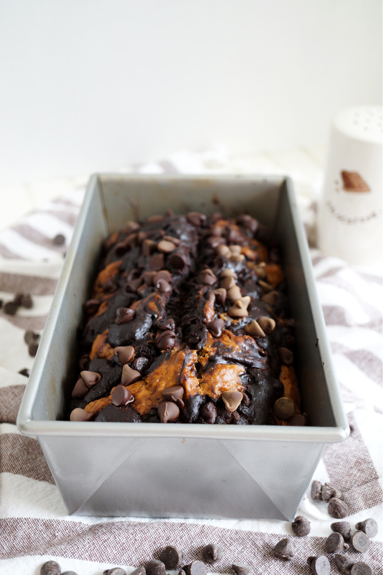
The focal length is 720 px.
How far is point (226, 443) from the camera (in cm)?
30.9
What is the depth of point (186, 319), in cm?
37.8
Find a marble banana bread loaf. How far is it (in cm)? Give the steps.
Location: (187, 326)
Edges: (68, 413), (280, 266)
Size in pixels = sqrt((280 - 68)**2 + (413 - 266)**2) = 258 px
Actual size ~ 13.4 cm
Distance from the camera = focal length * actual size / size in pixels = 720 * 13.4 / 258 = 37.4 cm
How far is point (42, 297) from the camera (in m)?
0.491
